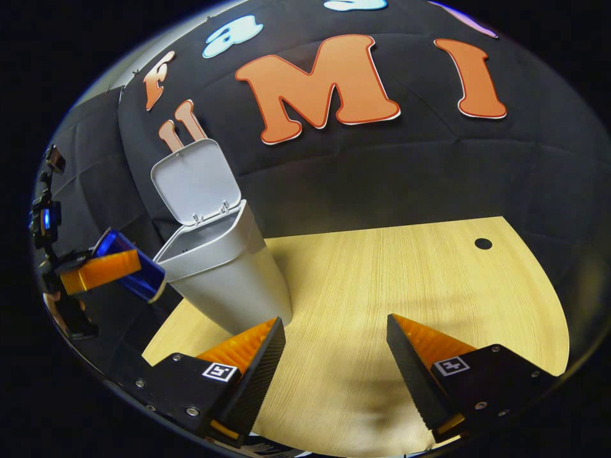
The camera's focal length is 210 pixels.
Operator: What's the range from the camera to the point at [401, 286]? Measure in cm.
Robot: 38.4 centimetres
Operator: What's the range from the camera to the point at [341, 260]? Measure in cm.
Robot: 54.4 centimetres
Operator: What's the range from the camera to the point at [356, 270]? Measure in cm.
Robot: 48.7 centimetres
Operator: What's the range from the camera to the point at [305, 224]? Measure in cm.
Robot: 66.5 centimetres
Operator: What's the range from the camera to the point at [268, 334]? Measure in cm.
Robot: 11.8 centimetres
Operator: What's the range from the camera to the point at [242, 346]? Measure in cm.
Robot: 10.0 centimetres
